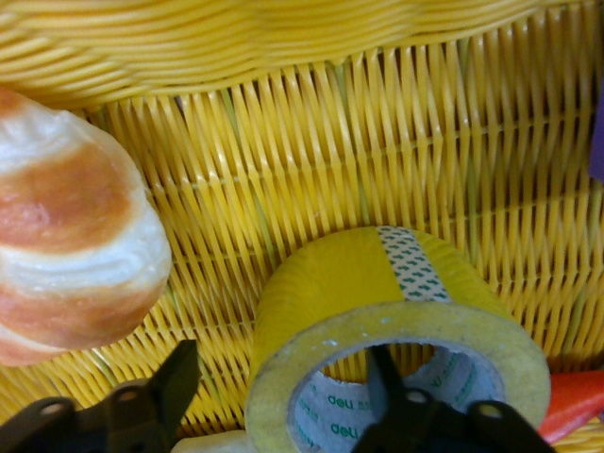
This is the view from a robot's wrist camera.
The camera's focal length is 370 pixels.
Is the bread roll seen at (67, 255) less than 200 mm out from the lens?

yes

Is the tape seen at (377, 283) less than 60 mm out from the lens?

no

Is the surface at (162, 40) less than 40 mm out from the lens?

no

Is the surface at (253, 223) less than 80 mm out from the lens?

no

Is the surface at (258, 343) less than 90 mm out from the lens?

no

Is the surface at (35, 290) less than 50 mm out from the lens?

no

